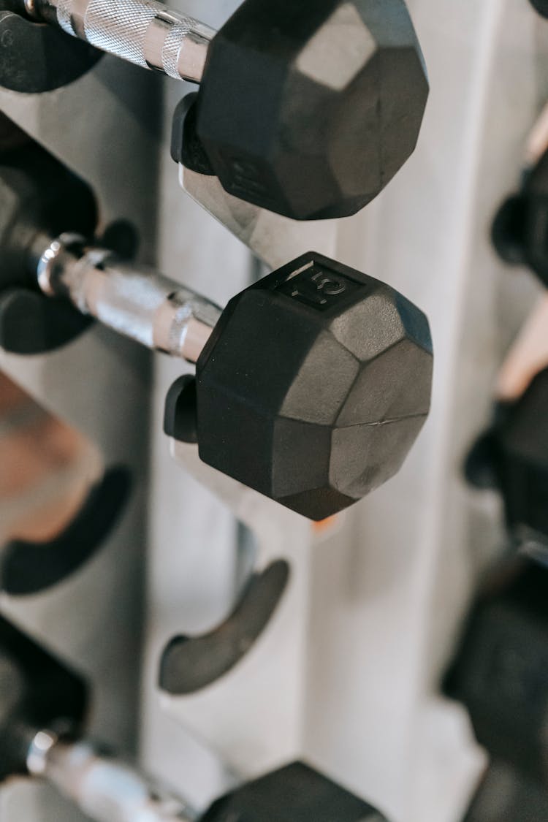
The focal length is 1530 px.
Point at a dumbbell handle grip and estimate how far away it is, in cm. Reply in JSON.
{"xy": [128, 297], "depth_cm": 68.5}
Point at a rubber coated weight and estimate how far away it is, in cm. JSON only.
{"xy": [315, 386], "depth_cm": 60.2}
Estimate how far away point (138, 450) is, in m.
0.87
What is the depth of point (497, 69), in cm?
78.9
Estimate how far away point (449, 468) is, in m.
0.88
